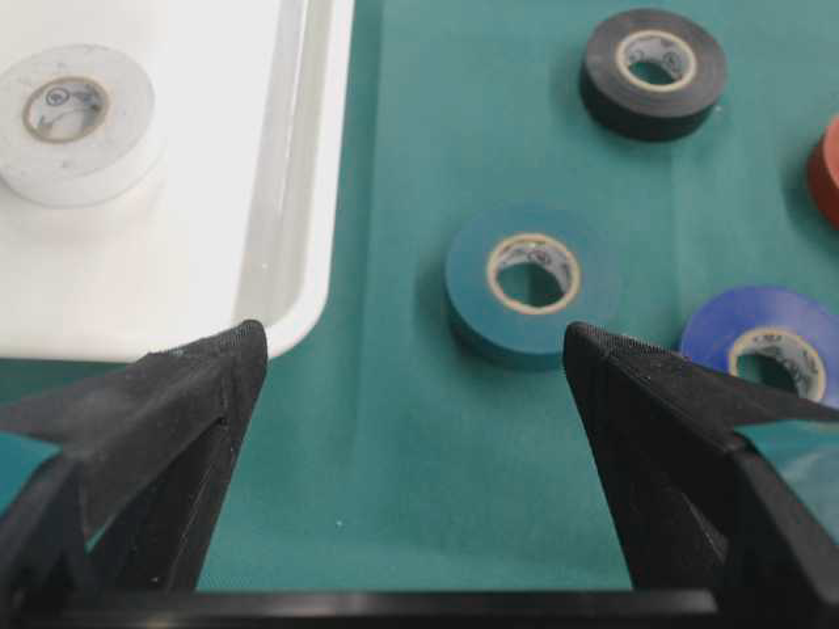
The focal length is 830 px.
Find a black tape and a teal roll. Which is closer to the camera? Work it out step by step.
Black tape: at (643, 110), depth: about 37.2 cm
Teal roll: at (519, 334), depth: about 32.0 cm
Comparison: 32.0 < 37.2
Answer: teal roll
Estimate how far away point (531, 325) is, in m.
0.32
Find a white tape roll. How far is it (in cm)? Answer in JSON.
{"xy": [80, 136], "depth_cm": 35.4}
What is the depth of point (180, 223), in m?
0.36
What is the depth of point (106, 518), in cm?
9.7
